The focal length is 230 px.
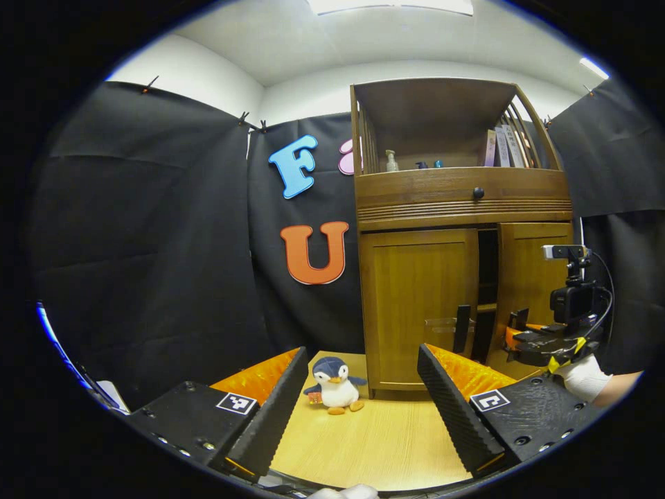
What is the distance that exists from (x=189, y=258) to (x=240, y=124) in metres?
0.77

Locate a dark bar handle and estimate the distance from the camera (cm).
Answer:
[462, 329], 37.7 cm

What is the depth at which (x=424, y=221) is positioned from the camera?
414mm

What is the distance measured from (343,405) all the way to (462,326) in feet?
1.22

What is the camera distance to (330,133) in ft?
3.01

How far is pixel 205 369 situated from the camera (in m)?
0.63

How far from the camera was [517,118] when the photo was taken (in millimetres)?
375

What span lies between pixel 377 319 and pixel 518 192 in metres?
0.45

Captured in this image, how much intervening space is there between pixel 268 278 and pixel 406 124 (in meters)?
0.94

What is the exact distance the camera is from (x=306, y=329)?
959mm

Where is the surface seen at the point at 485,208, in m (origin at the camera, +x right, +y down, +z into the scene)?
(0.306, -0.099, 0.365)

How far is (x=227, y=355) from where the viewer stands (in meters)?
0.74

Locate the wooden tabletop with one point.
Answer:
(375, 436)

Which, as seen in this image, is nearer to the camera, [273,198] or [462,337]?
[462,337]

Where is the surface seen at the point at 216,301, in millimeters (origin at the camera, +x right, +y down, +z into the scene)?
(-464, 226, 766)

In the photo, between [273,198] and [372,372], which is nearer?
[372,372]

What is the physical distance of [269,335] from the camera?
38.44 inches

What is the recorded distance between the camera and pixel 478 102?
446 millimetres

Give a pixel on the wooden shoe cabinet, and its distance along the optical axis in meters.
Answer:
(462,208), 0.385 meters

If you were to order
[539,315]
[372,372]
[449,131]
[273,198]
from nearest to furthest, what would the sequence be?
[539,315] → [372,372] → [449,131] → [273,198]

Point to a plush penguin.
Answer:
(335, 384)
